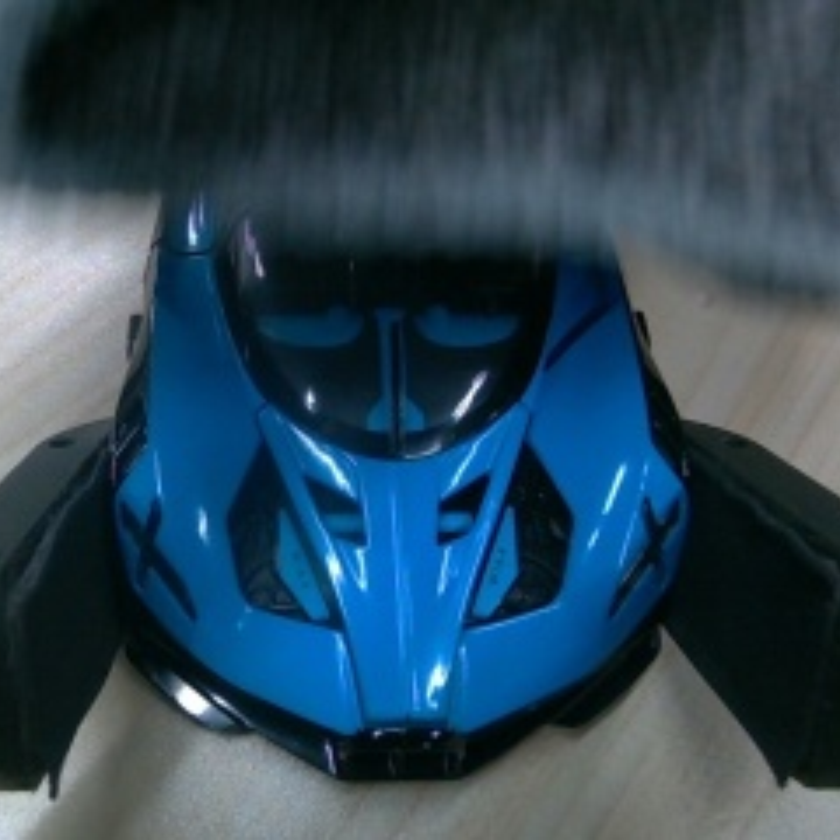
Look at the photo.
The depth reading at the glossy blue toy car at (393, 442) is 3 inches.
